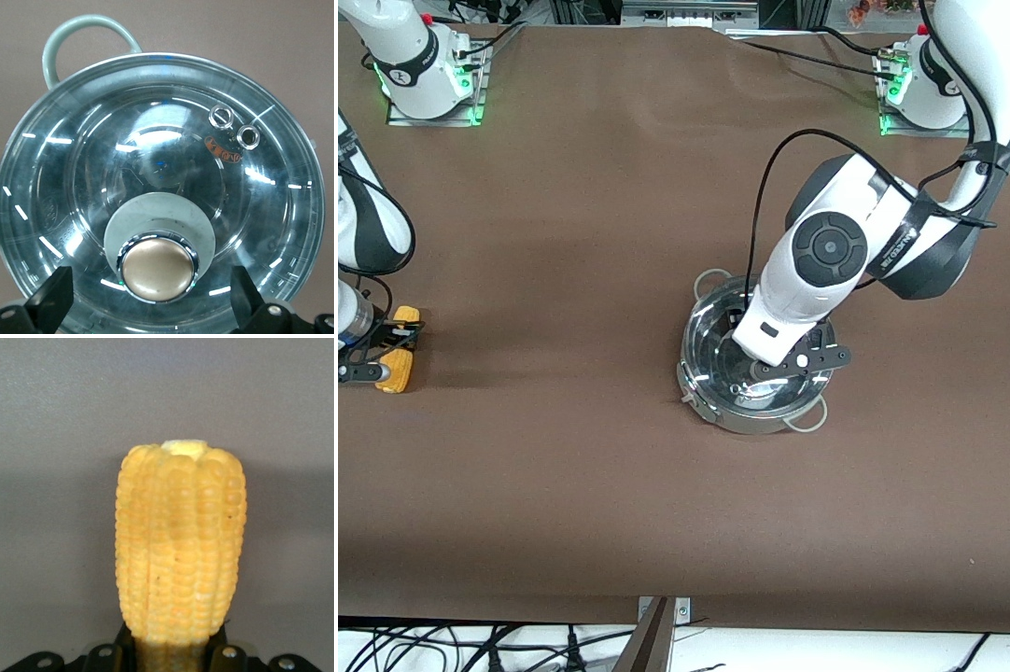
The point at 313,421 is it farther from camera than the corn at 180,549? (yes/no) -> yes
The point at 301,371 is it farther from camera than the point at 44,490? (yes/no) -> no
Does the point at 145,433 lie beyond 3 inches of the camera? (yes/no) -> yes
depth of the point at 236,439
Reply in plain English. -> In camera coordinates, the point at 236,439 has a depth of 5.8 inches.
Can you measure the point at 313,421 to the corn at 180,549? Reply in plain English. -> The vector from the point at 313,421 to the corn at 180,549 has a length of 3.4 inches.
